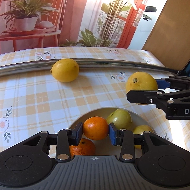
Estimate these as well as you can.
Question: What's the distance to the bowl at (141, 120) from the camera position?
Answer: 207 millimetres

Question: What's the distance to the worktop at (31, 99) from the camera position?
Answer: 200 millimetres

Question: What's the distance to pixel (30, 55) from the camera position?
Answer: 292 millimetres

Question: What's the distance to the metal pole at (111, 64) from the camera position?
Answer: 317 millimetres

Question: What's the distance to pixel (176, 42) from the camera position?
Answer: 470 millimetres

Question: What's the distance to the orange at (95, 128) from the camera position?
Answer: 132 millimetres

